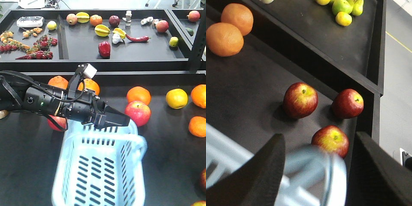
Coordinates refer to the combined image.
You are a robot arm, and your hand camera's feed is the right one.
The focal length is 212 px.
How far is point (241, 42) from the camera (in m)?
0.484
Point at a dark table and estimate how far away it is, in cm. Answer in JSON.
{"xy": [252, 77], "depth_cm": 51.3}
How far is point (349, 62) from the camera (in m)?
0.793
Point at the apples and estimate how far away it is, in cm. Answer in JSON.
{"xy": [300, 100], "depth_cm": 44.6}
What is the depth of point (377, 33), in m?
1.020
